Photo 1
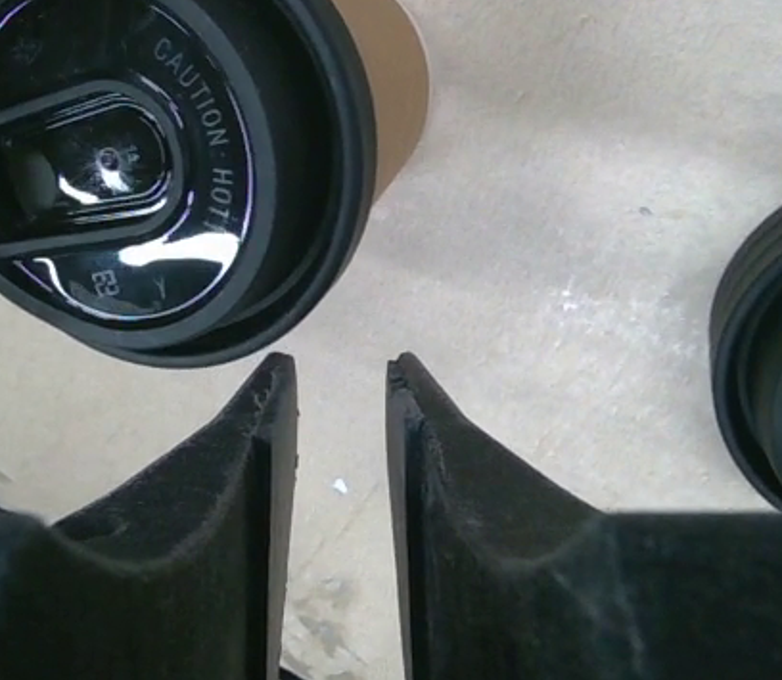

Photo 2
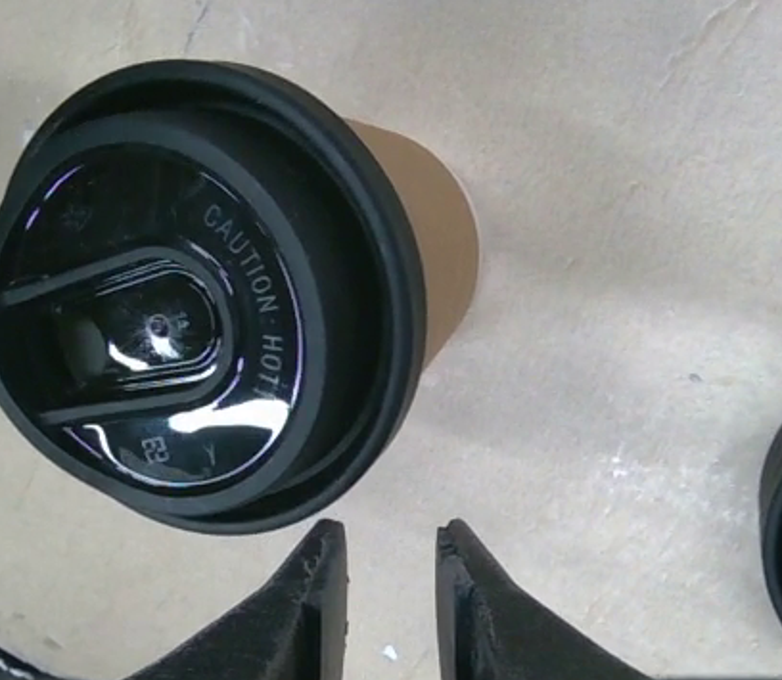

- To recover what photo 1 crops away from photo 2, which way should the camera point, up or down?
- Up
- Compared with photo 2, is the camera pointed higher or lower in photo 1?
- Lower
